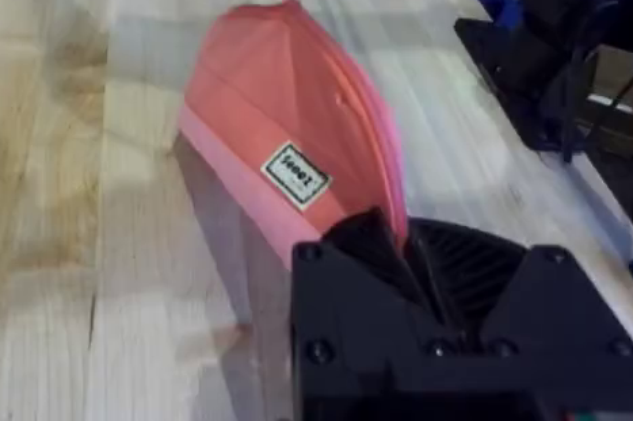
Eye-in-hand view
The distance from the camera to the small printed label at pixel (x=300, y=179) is 9 inches.
